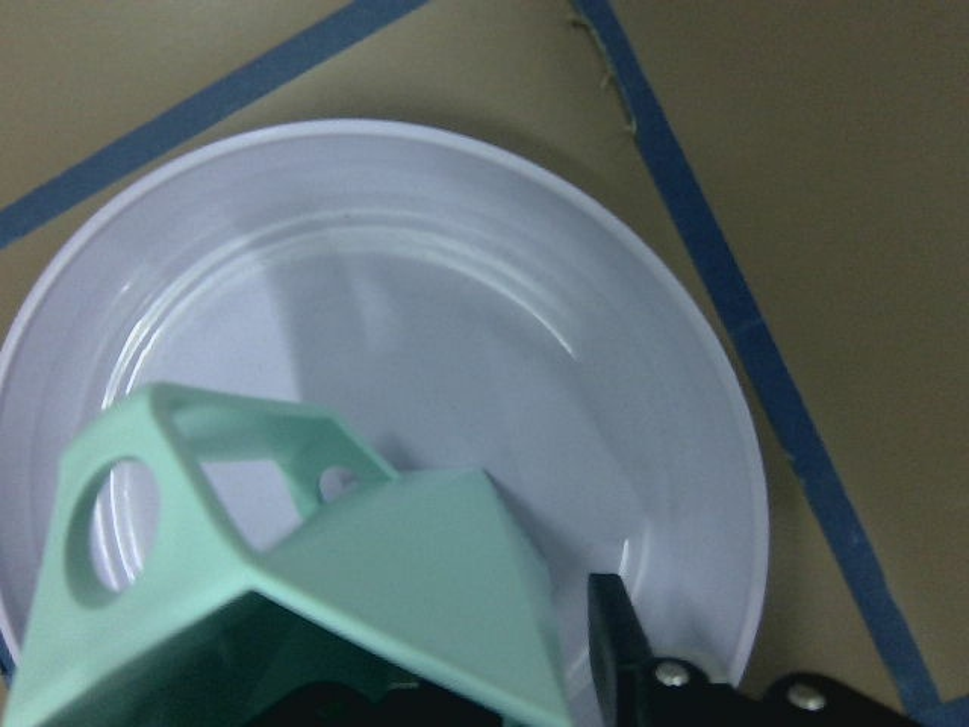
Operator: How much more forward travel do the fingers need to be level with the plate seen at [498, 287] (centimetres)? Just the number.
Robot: 3.1
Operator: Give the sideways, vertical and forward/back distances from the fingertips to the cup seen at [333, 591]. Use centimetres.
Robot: left 3.2 / up 3.6 / back 6.6
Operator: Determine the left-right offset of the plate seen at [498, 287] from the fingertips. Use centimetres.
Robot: left 1.0
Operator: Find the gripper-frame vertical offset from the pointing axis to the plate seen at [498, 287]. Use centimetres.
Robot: up 7.5
